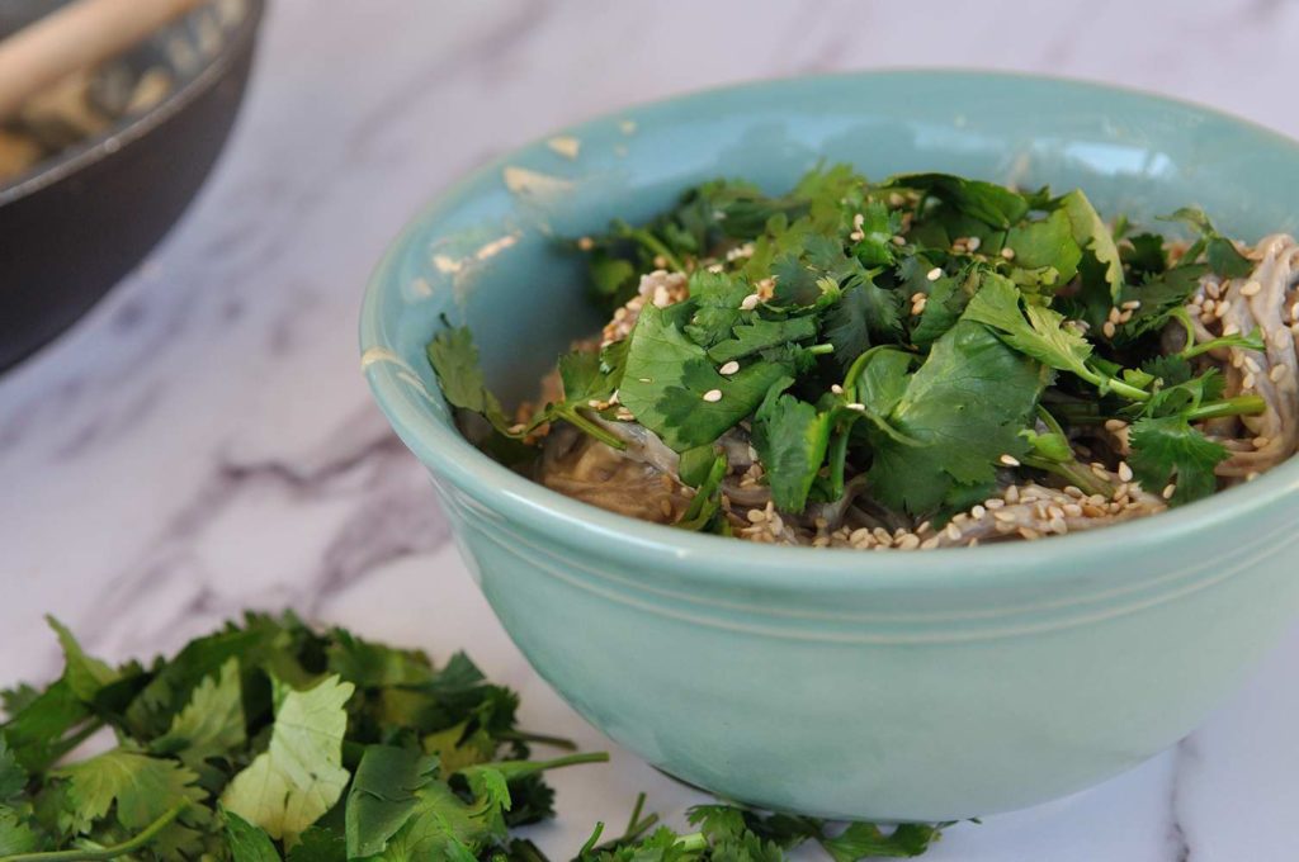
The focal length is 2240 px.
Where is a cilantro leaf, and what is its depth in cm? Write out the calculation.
Location: (957, 421)
Endpoints: (894, 506), (1009, 347)
Size in the image = sqrt((1009 - 894)^2 + (506 - 347)^2) = 196 px
True size ≈ 2.8 cm
Depth = focal length * true size / size in the image = 2240 * 2.8 / 196 = 32.0 cm
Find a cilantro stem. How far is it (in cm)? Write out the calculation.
Location: (1070, 474)
Endpoints: (1020, 455), (1114, 491)
Size in the image = sqrt((1114 - 1020)^2 + (491 - 455)^2) = 101 px
True size ≈ 1.5 cm
Depth = focal length * true size / size in the image = 2240 * 1.5 / 101 = 33.3 cm
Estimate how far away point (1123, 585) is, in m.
0.297
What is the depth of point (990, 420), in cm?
32.2
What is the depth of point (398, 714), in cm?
38.2
